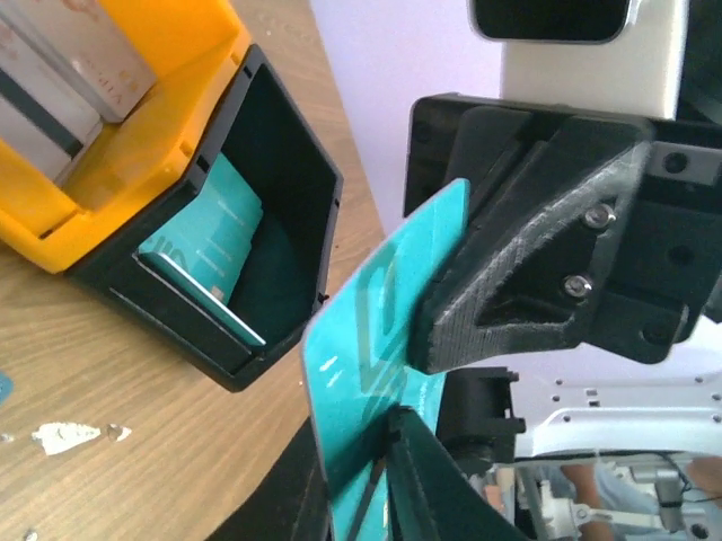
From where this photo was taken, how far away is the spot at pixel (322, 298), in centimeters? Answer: 28.6 centimeters
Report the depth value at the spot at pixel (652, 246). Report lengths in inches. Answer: 5.0 inches
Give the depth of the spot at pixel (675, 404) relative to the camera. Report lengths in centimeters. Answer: 34.8 centimeters
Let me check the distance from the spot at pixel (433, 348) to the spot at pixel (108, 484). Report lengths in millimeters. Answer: 206 millimeters
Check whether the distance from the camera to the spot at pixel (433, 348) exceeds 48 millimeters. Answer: yes
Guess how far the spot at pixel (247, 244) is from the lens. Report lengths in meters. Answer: 0.334 meters
